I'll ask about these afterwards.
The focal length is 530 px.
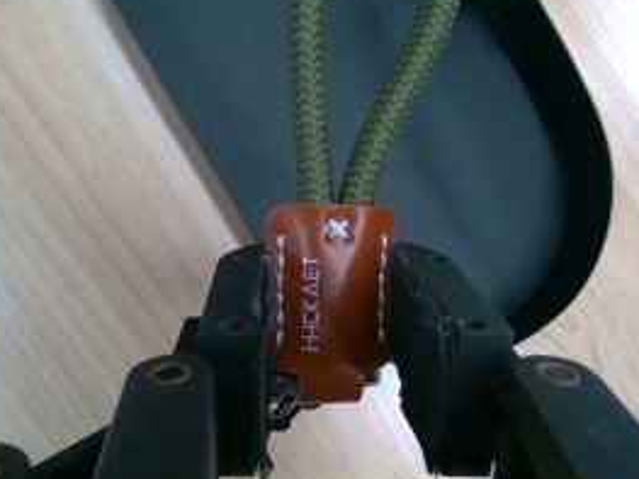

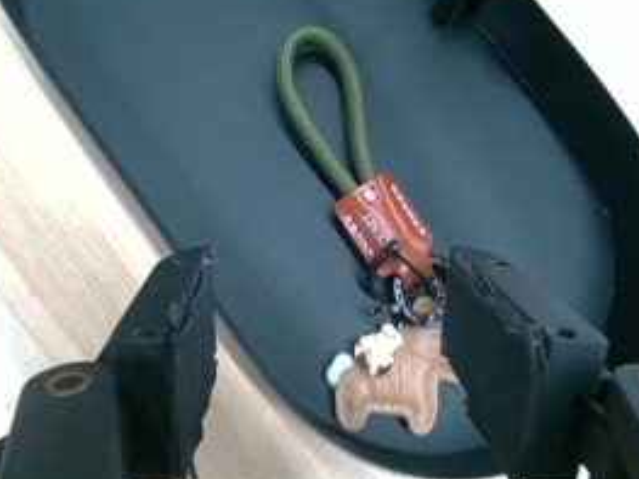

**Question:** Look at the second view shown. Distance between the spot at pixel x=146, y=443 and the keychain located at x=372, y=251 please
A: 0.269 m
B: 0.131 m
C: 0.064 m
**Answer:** B

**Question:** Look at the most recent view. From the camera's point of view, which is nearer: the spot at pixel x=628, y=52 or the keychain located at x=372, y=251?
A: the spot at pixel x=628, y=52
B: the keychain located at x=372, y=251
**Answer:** B

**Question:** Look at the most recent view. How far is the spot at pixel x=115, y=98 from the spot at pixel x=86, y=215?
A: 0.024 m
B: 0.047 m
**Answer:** B

